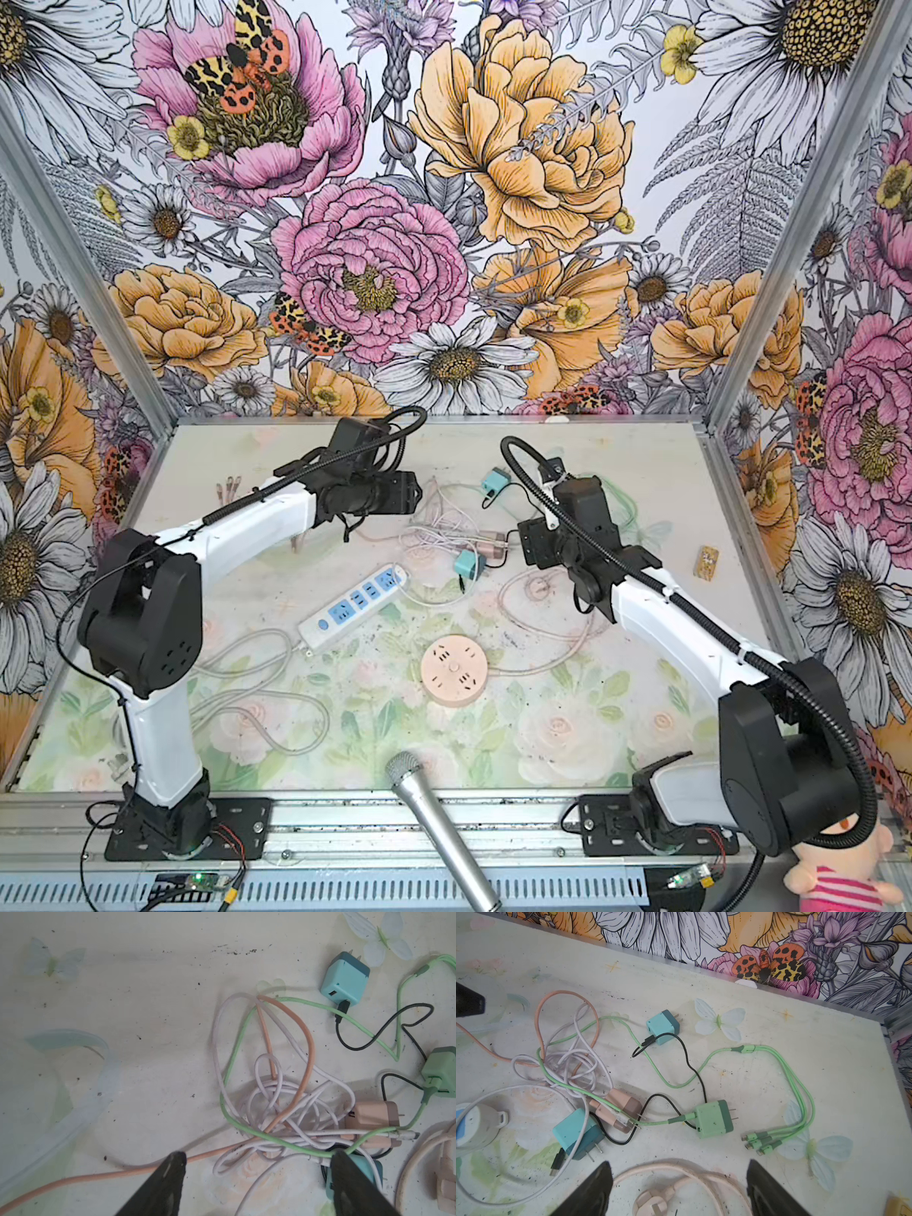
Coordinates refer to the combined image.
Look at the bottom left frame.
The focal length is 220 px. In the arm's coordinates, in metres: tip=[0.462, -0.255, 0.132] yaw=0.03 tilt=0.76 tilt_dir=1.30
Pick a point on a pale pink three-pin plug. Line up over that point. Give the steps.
Pale pink three-pin plug: pixel (453, 1187)
Spot straight below the gripper: (221, 1132)
Offset right in the picture ≈ 0.237 m
Offset up in the picture ≈ -0.057 m
Picture right, in the arm's axes = (cos(yaw), sin(yaw)) = (cos(0.03), sin(0.03)) = (1.000, 0.030)
Picture up, in the arm's axes = (-sin(yaw), cos(yaw)) = (-0.030, 1.000)
Move = offset right × picture right + offset up × picture up = 0.237 × (1.000, 0.030) + (-0.057) × (-0.030, 1.000) = (0.239, -0.050) m
New position = tip + move = (0.462, -0.255) + (0.239, -0.050) = (0.701, -0.305) m
Length of the move = √(0.239² + (-0.050)²) = 0.244 m
Lined up before the move (within 0.02 m)? 0.244 ≥ 0.02, so no
